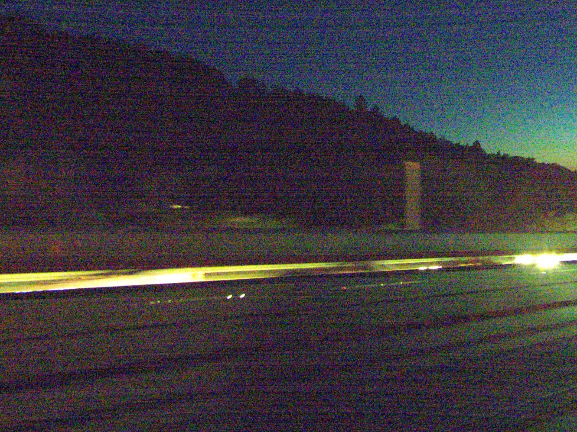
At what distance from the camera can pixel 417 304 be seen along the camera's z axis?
10.5ft

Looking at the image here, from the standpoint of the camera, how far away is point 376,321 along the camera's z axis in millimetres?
2979

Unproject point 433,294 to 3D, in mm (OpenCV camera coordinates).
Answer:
(1116, 581, 3224)

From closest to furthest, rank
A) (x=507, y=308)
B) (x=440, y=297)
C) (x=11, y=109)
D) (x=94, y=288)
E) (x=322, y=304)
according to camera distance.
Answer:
(x=94, y=288) → (x=322, y=304) → (x=440, y=297) → (x=507, y=308) → (x=11, y=109)

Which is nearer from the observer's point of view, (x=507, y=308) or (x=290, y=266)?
(x=290, y=266)

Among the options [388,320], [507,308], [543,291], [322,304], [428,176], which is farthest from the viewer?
[428,176]

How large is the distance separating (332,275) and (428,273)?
82 cm

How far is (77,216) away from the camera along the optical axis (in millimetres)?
73832

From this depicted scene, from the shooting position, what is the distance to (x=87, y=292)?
86.2 inches

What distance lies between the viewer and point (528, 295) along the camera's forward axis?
3862 millimetres

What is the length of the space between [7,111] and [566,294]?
4245 cm

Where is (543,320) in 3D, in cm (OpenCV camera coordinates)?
(244, 96, 397)

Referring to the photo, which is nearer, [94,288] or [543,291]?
[94,288]

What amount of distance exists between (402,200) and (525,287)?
58700 mm

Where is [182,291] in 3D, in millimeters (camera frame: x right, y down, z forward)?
(-583, 401, 2373)

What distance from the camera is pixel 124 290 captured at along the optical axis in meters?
2.27

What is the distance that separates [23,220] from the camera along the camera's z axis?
2749 inches

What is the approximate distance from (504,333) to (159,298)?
3088mm

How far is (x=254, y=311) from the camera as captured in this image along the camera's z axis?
8.31 ft

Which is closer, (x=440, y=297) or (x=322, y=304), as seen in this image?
(x=322, y=304)

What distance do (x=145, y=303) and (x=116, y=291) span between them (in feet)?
0.56

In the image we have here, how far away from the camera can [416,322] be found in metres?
3.18

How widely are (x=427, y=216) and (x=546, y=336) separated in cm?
5626
